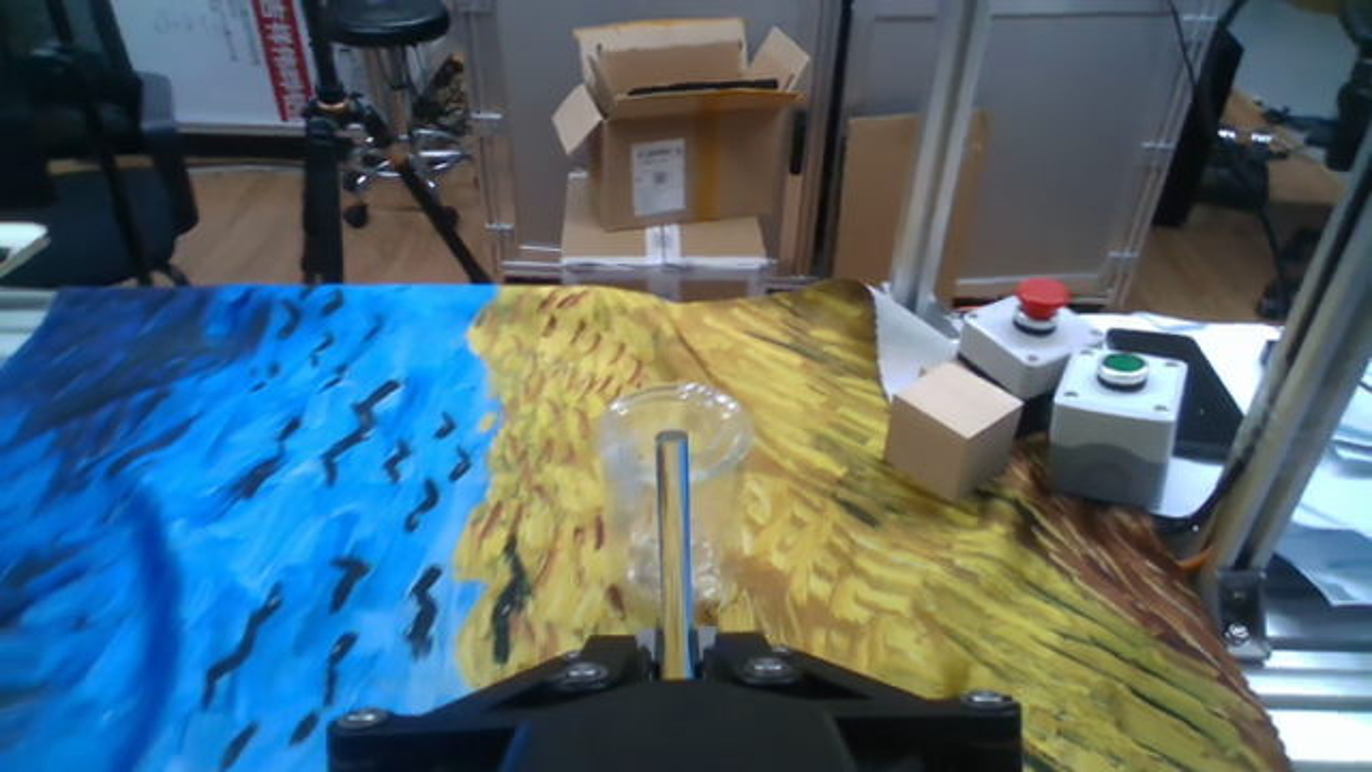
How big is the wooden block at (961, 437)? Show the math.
Real size: about 8.6 cm
Opposite edges: (895, 400), (1005, 462)
Size in the image = sqrt((1005 - 895)^2 + (462 - 400)^2) = 126 px
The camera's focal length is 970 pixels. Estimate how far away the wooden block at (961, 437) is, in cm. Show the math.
Distance = focal length * real size / size in the image = 970 * 8.6 / 126 = 66.2 cm
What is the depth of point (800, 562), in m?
0.59
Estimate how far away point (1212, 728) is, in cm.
50.0
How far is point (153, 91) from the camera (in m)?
1.80
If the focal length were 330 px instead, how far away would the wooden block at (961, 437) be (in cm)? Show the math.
Distance = focal length * real size / size in the image = 330 * 8.6 / 126 = 22.5 cm
